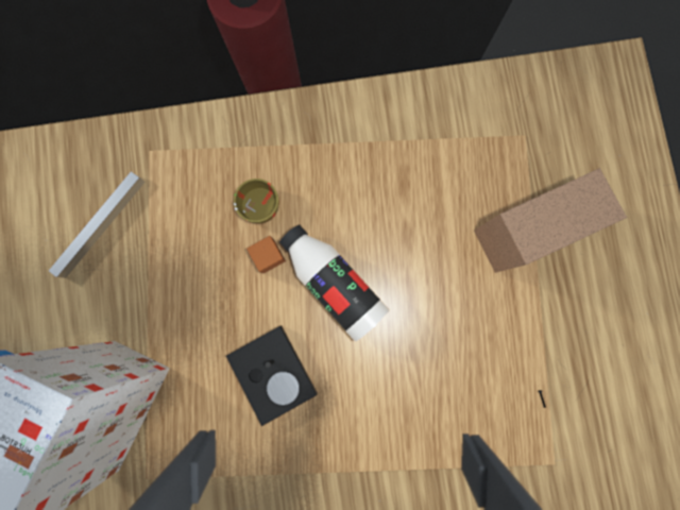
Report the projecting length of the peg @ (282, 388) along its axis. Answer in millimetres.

9

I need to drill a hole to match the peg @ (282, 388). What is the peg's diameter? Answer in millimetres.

33

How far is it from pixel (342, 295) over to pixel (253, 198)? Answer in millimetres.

159

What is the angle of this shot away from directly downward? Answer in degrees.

7

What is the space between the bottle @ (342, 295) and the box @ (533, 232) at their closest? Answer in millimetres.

127

